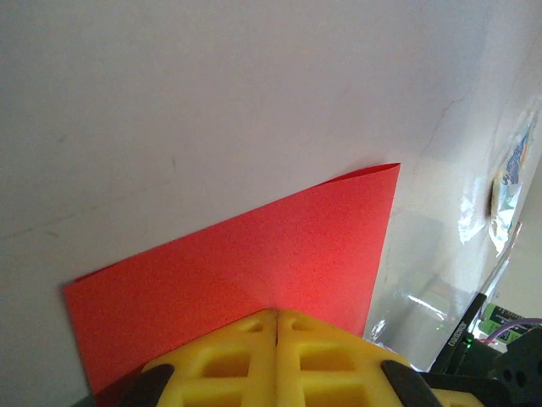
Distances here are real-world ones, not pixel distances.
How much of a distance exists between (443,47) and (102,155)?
123 mm

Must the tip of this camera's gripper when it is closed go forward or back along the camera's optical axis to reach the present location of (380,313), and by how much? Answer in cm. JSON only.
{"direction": "forward", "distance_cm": 7.1}

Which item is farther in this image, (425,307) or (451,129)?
(425,307)

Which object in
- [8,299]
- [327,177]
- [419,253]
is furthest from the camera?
[419,253]

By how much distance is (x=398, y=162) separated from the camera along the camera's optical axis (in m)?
0.123

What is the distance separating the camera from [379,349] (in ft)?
0.226

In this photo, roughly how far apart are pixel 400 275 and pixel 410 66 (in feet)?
0.333

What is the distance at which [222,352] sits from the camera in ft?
0.235

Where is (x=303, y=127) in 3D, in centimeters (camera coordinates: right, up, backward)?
(0.8, 1.8, -7.8)

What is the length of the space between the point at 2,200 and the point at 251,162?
4.2cm

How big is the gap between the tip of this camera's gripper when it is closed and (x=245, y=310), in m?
0.014

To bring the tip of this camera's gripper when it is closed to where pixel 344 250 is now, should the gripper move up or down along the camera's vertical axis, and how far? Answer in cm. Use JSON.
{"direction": "up", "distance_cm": 1.9}

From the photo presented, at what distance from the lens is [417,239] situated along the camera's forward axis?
6.62 inches

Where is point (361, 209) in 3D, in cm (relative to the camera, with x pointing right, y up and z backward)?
(3.0, -0.2, -11.0)

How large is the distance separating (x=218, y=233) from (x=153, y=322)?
0.021m

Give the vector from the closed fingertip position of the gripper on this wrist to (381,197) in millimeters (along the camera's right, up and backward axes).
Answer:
(37, 37, -24)

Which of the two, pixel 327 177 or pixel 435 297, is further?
pixel 435 297

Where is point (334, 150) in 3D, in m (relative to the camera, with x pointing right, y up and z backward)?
(0.017, 0.014, -0.090)

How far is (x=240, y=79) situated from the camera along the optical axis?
0.201 feet

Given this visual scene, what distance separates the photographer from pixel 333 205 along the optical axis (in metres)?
0.097

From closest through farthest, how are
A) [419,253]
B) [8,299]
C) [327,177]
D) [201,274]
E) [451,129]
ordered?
[8,299]
[201,274]
[327,177]
[451,129]
[419,253]

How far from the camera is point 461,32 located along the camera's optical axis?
0.126 m

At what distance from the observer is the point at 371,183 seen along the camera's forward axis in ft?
0.357

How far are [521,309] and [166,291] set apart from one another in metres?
0.770

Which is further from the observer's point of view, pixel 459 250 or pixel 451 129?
pixel 459 250

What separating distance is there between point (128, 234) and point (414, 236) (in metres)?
0.143

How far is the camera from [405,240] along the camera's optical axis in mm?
156
